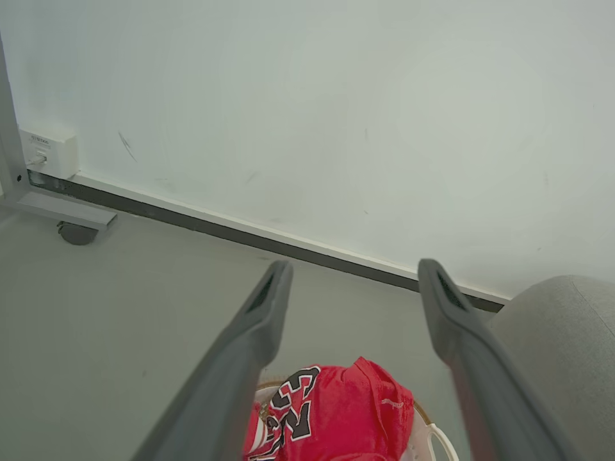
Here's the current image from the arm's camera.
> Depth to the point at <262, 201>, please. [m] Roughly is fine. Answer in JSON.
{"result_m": 0.78}
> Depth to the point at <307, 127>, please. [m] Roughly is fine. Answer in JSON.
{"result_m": 0.66}
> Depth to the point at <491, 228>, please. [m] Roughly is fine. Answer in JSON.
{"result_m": 0.75}
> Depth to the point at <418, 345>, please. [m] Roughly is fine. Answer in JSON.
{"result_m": 0.73}
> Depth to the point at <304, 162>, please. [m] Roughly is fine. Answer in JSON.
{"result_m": 0.71}
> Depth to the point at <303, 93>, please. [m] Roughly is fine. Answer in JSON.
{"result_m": 0.62}
